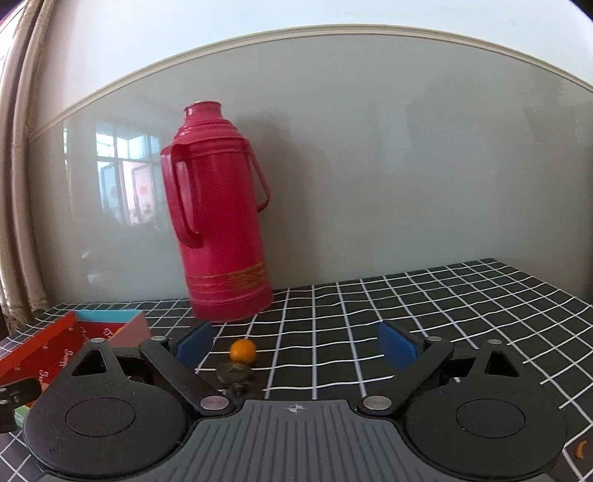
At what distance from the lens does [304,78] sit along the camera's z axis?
489 millimetres

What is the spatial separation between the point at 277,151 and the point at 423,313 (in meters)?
0.40

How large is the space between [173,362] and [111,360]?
2.1 centimetres

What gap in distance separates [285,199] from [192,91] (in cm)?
32.6

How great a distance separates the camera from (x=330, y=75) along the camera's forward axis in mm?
484

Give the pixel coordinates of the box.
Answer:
[56, 345]

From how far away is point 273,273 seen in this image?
1.877 feet

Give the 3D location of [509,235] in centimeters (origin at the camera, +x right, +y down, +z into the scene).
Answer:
(52.4, -5.1, 52.5)

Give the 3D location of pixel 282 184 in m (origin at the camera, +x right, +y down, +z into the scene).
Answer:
(-0.022, -0.142, 0.537)

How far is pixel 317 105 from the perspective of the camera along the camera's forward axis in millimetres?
501

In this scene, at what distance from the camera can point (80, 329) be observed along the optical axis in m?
0.37

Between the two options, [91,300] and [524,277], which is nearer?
[524,277]

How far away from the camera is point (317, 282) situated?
571mm

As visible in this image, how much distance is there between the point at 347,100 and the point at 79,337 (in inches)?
26.83

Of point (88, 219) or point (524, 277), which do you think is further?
point (88, 219)

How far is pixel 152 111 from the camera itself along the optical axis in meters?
0.52

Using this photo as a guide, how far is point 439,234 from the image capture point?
538 millimetres

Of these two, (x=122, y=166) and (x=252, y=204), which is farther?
(x=122, y=166)
